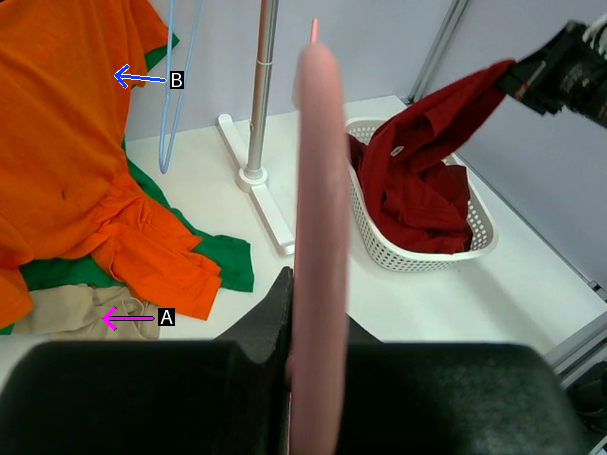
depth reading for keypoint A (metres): 0.495
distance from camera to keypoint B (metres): 0.524
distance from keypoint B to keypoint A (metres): 0.342
